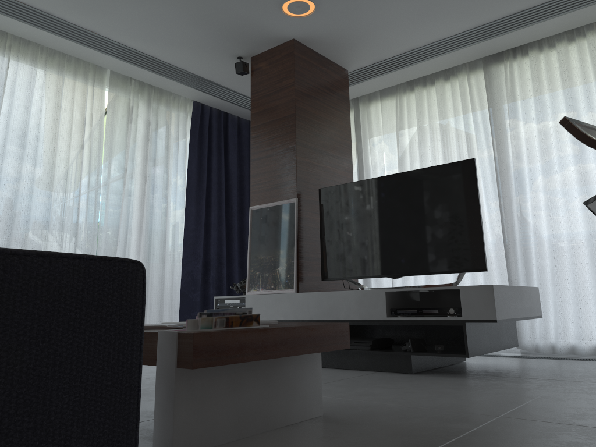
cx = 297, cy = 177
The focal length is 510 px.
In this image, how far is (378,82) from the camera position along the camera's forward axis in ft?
16.7

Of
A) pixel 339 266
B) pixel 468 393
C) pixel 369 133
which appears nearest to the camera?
pixel 468 393

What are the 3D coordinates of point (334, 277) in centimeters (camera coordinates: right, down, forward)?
(27, 73, 374)

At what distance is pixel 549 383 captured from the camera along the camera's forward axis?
8.61 ft

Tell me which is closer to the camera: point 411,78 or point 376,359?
point 376,359

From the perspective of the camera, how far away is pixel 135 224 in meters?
4.72

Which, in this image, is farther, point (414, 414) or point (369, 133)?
point (369, 133)

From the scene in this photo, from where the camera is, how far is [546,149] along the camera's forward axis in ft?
13.8

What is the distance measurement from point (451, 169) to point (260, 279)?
1.66 metres

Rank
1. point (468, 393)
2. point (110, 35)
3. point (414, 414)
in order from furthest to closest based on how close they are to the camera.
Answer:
point (110, 35), point (468, 393), point (414, 414)

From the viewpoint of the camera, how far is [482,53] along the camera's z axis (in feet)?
15.0

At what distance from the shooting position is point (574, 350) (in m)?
3.87

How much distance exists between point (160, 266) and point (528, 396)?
3433mm

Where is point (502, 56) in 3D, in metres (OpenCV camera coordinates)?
(1.84, -1.09, 4.62)

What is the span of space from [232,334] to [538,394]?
61.3 inches

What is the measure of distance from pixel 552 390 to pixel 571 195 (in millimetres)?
2091

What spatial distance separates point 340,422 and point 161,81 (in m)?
3.91

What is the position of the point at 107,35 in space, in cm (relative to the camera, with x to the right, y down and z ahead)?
(-153, -114, 413)

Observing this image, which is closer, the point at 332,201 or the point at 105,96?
the point at 332,201

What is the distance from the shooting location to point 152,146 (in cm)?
502

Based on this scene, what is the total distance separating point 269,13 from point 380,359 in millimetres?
2570

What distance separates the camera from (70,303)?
820 millimetres

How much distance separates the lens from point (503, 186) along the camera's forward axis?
14.4 ft
